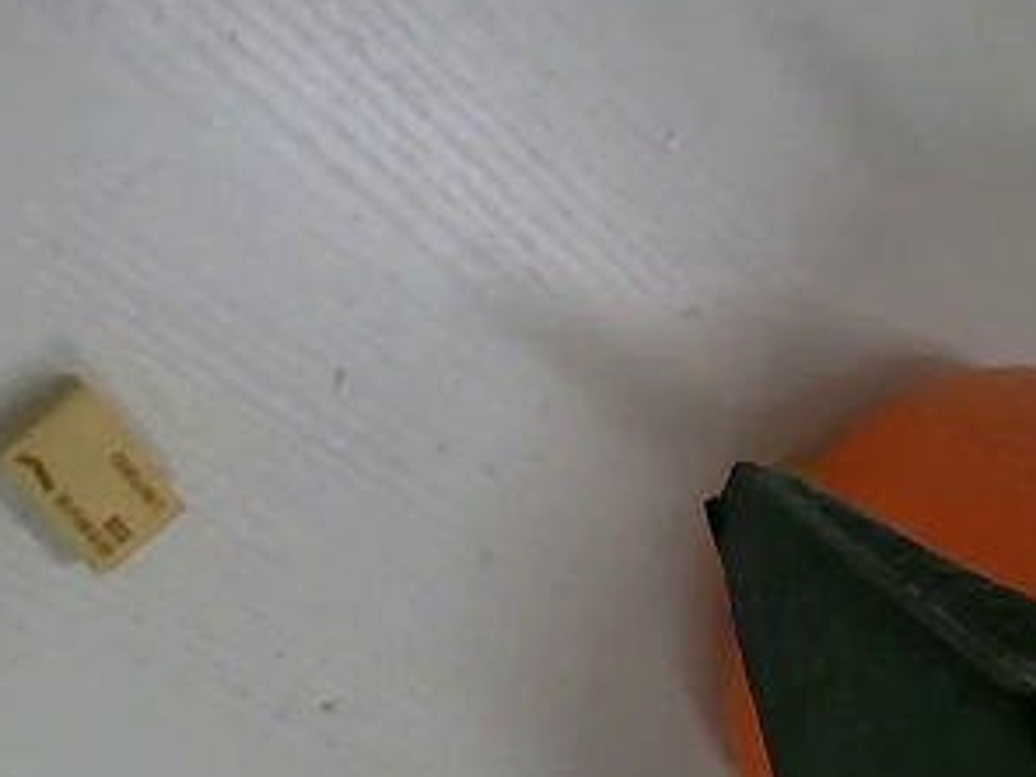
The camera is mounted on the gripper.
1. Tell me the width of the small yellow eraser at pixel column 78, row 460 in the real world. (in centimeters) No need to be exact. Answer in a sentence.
The physical width of the small yellow eraser at pixel column 78, row 460 comes out to 2 cm.
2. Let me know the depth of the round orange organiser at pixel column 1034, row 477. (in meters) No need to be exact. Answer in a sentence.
From the viewpoint of this photo, the round orange organiser at pixel column 1034, row 477 is 0.27 m away.
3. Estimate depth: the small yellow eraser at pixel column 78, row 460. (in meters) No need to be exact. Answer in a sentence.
From the lens, the small yellow eraser at pixel column 78, row 460 is about 0.26 m away.
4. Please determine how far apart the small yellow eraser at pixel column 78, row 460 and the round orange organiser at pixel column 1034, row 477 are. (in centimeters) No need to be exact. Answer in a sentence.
The estimated distance from the round orange organiser at pixel column 1034, row 477 to the small yellow eraser at pixel column 78, row 460 is 19 cm.
